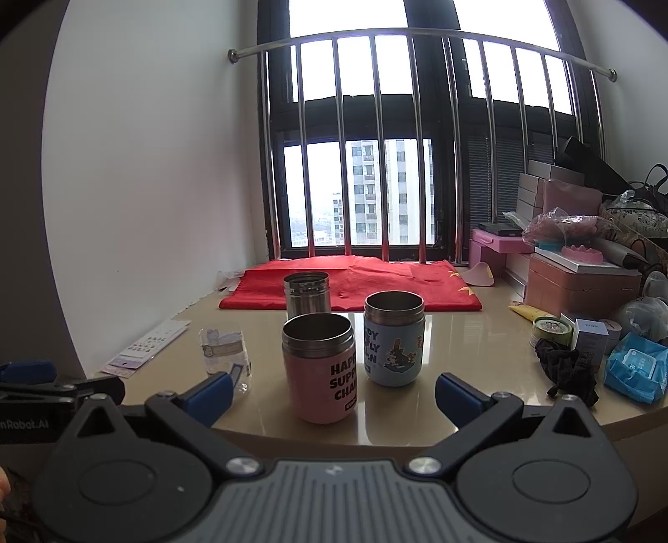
Can you tell me if the tall steel cup at <307, 293> is right or left of the black cloth at <568, 370> in this shot?
left

Considering only width, is the pink cup at <320, 369> too wide to pass between fingers opened to 2 in?
yes

Tell me whether the black cloth at <568, 370> is left or right of the blue cup at <393, 337> in the image.
right

Across the image, toward the pink cup at <320, 369>, which way does the black cloth at <568, 370> need to go? Left or right?
left

Suppose the fingers open to 6 in. Is the blue cup at <393, 337> too wide to slip between them?
no

